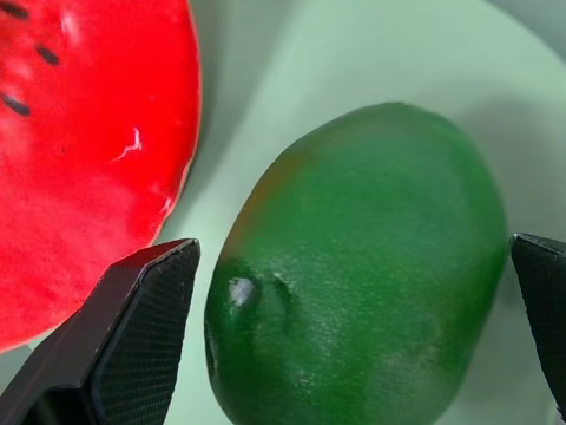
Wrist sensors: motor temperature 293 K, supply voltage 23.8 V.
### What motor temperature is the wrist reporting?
The wrist is reporting a motor temperature of 293 K.

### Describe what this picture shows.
A shiny, rounded fruit-like object sits on a pale surface between two dark gripper fingers, with part of a red item with dark seed-like marks at the upper left.

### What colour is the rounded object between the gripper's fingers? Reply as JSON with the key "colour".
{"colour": "green"}

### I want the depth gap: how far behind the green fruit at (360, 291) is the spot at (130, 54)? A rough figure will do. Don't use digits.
five centimetres

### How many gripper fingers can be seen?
Two gripper fingers can be seen.

